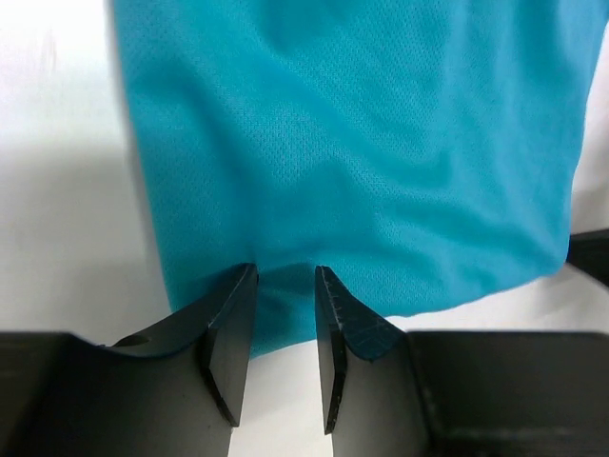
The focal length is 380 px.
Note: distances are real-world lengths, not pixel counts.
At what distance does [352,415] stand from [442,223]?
150mm

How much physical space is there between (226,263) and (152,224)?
0.03 meters

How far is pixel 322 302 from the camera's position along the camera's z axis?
106 mm

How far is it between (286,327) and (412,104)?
0.363ft

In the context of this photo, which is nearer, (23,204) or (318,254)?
(23,204)

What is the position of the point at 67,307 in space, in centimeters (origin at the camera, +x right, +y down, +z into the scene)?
(-7.8, 2.6, 12.5)

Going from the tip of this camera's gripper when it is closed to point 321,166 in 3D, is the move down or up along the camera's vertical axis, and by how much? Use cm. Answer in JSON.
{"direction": "up", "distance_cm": 4.3}

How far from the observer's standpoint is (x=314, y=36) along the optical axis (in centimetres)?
13.5

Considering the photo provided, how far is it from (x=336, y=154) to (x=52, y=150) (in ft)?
0.32

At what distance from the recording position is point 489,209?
0.664ft

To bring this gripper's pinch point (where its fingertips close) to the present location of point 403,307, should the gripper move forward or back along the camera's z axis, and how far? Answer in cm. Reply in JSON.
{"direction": "forward", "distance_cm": 4.4}

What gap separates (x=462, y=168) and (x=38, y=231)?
0.590 feet

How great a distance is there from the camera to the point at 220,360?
0.293ft

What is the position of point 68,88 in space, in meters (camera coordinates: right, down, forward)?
(-0.066, -0.041, 0.106)

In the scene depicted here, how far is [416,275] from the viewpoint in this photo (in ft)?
0.62

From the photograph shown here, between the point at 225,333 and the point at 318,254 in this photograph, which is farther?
the point at 318,254

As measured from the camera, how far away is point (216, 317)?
92 mm

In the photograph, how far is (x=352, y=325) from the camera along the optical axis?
8.6cm

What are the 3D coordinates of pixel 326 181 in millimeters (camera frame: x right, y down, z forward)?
(12, -20, 150)

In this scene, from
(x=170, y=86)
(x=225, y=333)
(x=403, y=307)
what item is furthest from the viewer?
(x=403, y=307)

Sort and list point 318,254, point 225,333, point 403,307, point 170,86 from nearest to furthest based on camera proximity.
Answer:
point 225,333
point 170,86
point 318,254
point 403,307

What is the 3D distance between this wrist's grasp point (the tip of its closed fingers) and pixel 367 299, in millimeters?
52

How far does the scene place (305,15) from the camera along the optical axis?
13.1 cm

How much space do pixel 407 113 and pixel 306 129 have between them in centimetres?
4.9

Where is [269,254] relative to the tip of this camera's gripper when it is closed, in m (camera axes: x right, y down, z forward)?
(-0.006, -0.008, 0.002)

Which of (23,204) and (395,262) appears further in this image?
(395,262)

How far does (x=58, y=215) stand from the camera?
115mm
